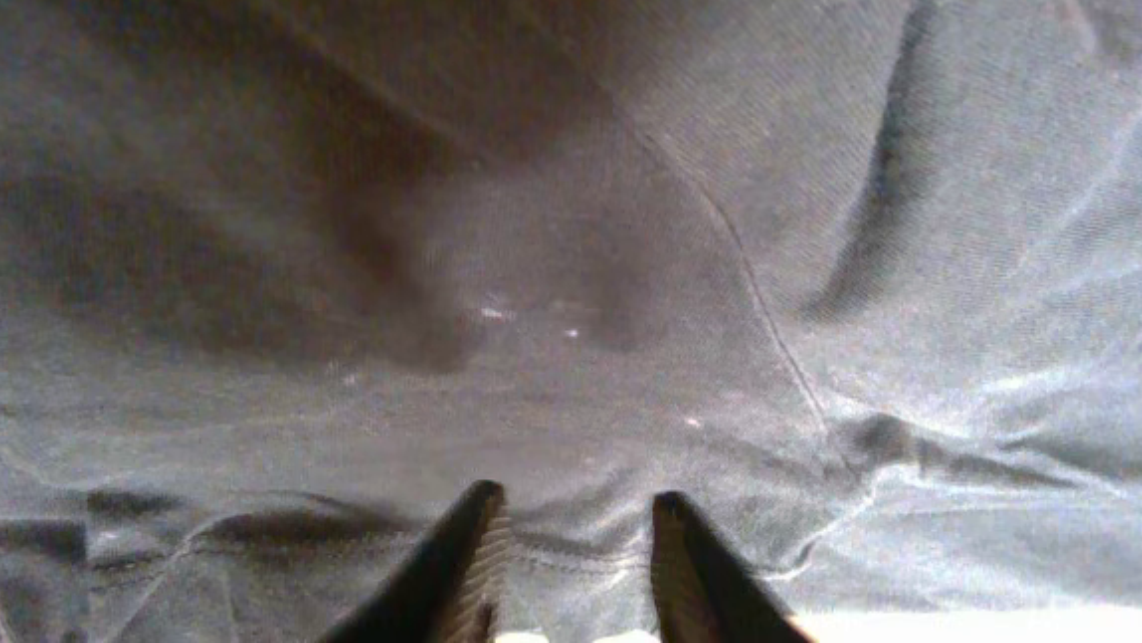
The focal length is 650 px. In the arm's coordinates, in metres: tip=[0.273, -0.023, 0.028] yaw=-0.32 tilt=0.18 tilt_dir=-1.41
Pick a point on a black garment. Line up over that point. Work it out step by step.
Black garment: at (601, 215)
Going straight down, the gripper lands at: (565, 379)
Gap right in the image ~ 0.006 m
Gap up in the image ~ 0.034 m
Image right, in the arm's axes = (cos(yaw), sin(yaw)) = (cos(-0.32), sin(-0.32)) = (0.949, -0.315)
Image up, in the arm's axes = (-sin(yaw), cos(yaw)) = (0.315, 0.949)
Move = gap right * image right + gap up * image up = 0.006 * (0.949, -0.315) + 0.034 * (0.315, 0.949) = (0.016, 0.030) m
Target = tip + move = (0.273, -0.023) + (0.016, 0.030) = (0.289, 0.007) m
Distance to move = sqrt(0.016**2 + 0.030**2) = 0.034 m
Lined up to begin with (within 0.02 m)? 0.034 >= 0.02, so no
